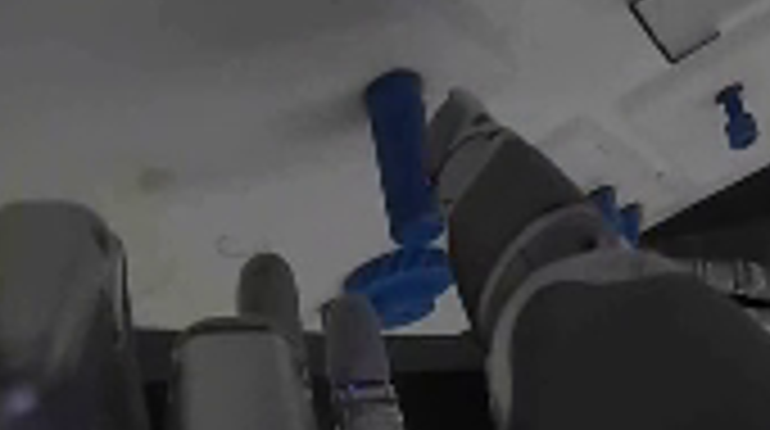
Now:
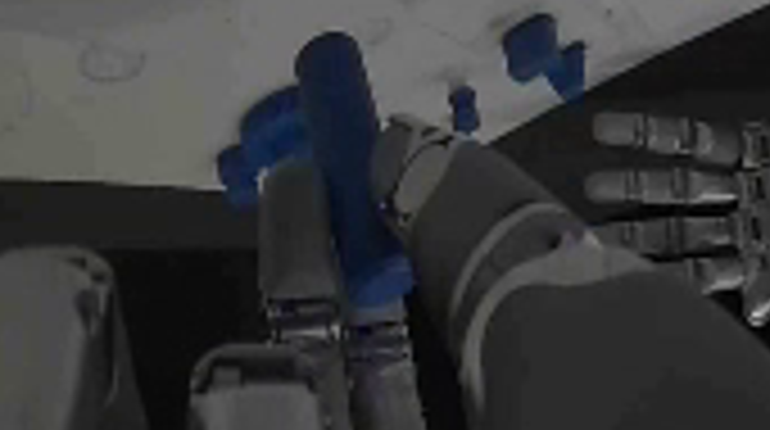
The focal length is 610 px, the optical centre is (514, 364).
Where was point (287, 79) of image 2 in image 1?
[387, 245]
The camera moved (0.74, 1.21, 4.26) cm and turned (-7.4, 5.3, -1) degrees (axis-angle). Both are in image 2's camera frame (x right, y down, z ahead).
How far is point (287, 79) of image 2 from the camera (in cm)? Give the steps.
Match in image 1: (387, 245)
Lens distortion: too large to triangulate
Depth by eye ≈ 23.4 cm
